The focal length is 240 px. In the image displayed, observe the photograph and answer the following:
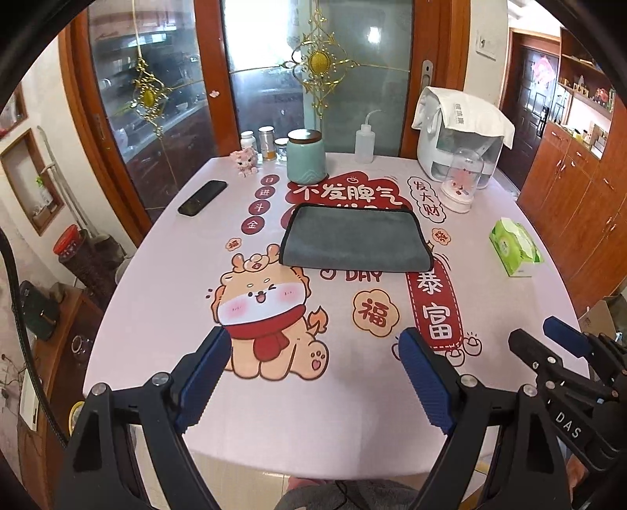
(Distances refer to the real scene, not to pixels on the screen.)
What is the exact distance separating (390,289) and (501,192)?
0.679 metres

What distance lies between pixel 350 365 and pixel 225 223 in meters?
0.429

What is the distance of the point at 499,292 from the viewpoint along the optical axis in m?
0.399

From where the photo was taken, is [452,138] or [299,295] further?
[452,138]

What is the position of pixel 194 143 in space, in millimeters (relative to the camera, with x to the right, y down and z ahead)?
(-497, -516, 840)

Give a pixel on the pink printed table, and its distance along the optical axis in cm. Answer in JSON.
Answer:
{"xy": [156, 314], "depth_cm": 39.7}

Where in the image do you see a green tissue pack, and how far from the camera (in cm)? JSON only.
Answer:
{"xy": [515, 247], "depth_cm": 39.9}

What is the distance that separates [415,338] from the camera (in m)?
0.101

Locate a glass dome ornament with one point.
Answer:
(462, 180)

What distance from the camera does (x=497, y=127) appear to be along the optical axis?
451 mm

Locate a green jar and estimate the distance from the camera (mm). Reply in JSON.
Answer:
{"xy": [306, 157], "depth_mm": 576}

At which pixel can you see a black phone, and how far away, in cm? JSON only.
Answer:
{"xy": [202, 197], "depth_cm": 62.3}

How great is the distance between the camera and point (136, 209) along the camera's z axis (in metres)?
1.083

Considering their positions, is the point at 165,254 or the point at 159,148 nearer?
the point at 165,254

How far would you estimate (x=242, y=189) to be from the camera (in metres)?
0.650

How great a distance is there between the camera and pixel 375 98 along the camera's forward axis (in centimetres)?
65.5

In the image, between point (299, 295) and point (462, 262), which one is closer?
point (299, 295)

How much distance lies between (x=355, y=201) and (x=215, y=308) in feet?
1.365

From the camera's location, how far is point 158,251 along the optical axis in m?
0.506

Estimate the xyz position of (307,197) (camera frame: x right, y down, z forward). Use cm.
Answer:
(-1.2, -17.8, 60.8)

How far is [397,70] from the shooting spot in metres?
0.558

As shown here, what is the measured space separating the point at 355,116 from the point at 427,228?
0.492 m

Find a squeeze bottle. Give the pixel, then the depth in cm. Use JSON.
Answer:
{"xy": [365, 141], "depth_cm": 67.4}
